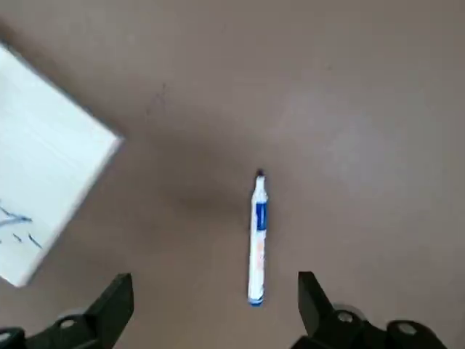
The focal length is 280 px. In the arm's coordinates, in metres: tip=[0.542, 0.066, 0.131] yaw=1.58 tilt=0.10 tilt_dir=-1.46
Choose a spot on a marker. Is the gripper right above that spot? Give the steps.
Marker: at (256, 239)
Where the gripper would land: (238, 214)
Error right in the image ≈ 0.019 m
Error up in the image ≈ -0.021 m
Image right, in the arm's axes = (cos(yaw), sin(yaw)) = (cos(1.58), sin(1.58)) = (-0.009, 1.000)
Image up, in the arm's axes = (-sin(yaw), cos(yaw)) = (-1.000, -0.009)
Move = error right × image right + error up × image up = 0.019 × (-0.009, 1.000) + (-0.021) × (-1.000, -0.009) = (0.021, 0.019) m
Goal = tip + move = (0.542, 0.066) + (0.021, 0.019) = (0.563, 0.085) m
Length of the move = √(0.021² + 0.019²) = 0.028 m
Lined up (within 0.02 m)? 0.028 ≥ 0.02, so no
